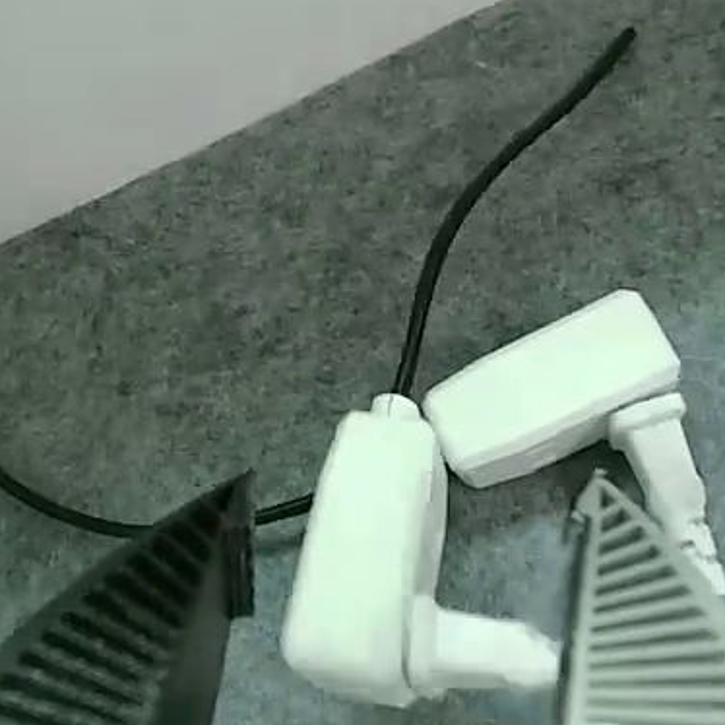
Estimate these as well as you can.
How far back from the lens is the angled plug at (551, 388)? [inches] It's 7.1 inches away.
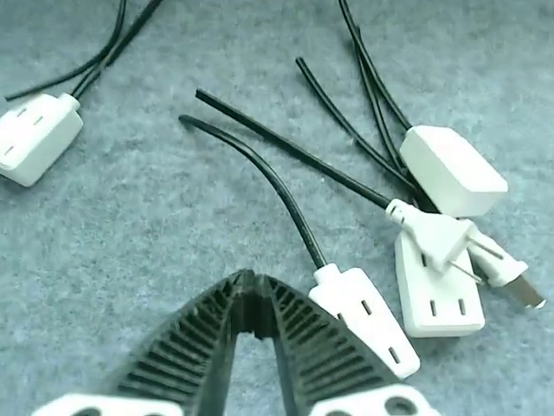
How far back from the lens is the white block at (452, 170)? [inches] It's 7.2 inches away.
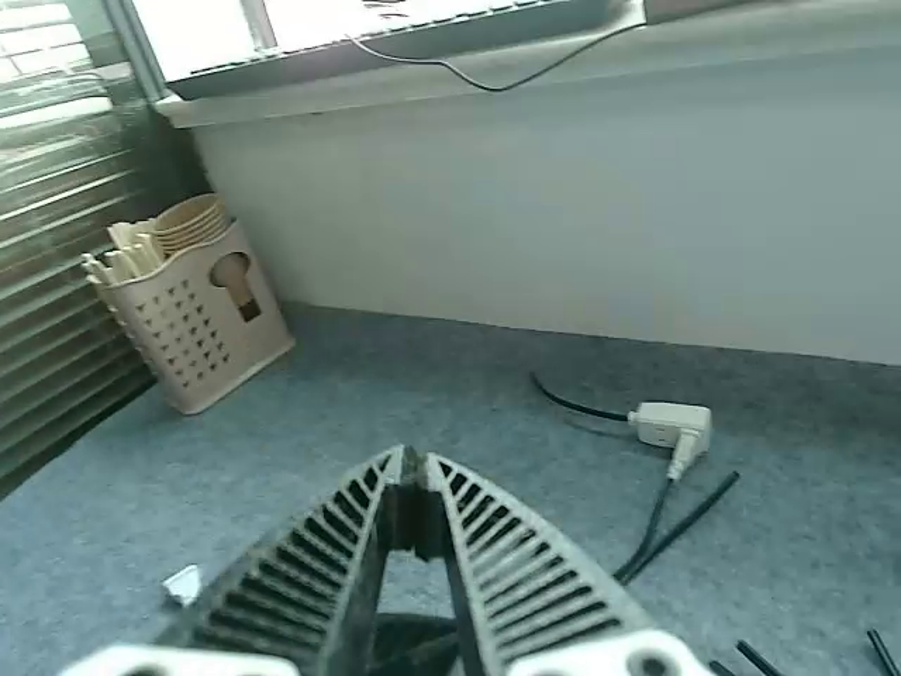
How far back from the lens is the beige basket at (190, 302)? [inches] It's 24.8 inches away.
